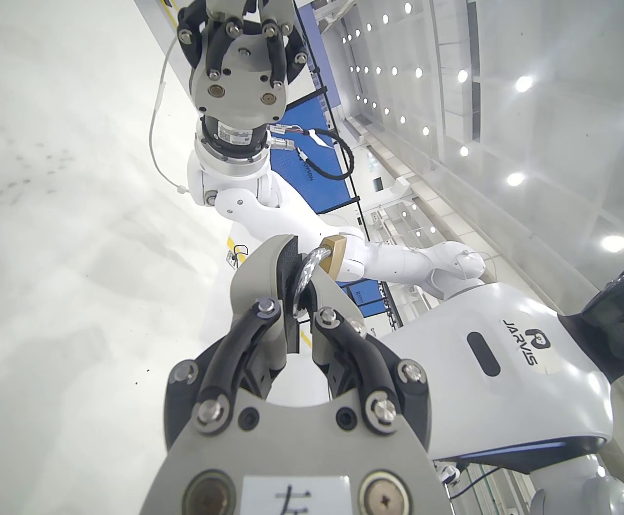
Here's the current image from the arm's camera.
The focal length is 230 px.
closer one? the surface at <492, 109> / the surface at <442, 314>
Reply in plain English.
The surface at <442, 314> is closer to the camera.
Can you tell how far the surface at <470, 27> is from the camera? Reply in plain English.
Close to 3.57 metres.
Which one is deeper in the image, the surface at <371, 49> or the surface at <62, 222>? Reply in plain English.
The surface at <371, 49> is the farther one.
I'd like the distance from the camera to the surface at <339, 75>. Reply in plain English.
Somewhere near 7.05 metres.
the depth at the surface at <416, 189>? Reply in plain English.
Roughly 6.18 metres from the viewpoint.
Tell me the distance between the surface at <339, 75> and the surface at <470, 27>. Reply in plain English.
About 4.26 metres.
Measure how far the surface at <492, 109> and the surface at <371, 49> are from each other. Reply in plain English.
Close to 4.15 metres.
